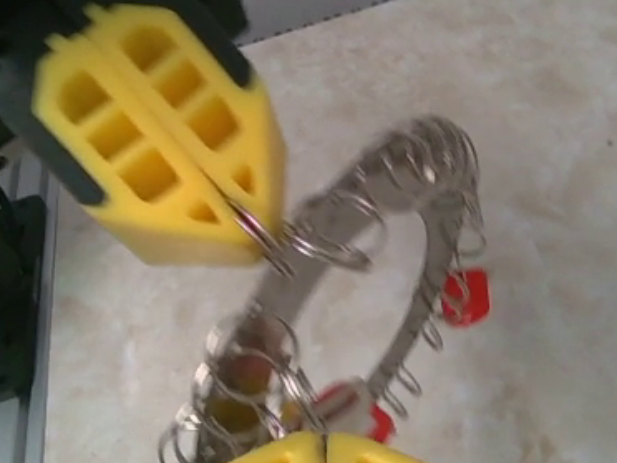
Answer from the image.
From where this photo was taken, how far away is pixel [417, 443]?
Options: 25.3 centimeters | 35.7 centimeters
35.7 centimeters
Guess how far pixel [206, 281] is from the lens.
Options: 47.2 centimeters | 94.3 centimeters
47.2 centimeters
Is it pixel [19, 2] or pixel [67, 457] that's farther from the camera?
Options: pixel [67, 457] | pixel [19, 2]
pixel [67, 457]
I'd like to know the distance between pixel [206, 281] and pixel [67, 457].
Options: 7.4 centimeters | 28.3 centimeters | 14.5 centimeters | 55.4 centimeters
14.5 centimeters
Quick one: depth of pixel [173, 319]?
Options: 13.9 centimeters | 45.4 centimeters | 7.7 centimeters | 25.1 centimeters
45.4 centimeters
